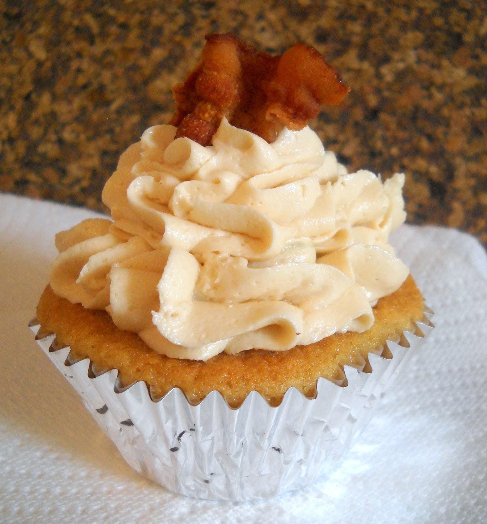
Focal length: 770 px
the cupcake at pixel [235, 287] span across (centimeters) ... 6.6
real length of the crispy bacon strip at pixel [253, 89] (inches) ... 1.2
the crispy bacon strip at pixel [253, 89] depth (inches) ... 5.6
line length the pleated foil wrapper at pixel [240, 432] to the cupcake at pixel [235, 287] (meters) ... 0.025
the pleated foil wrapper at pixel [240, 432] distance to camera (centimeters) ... 13.2
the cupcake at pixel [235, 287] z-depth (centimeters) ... 12.9
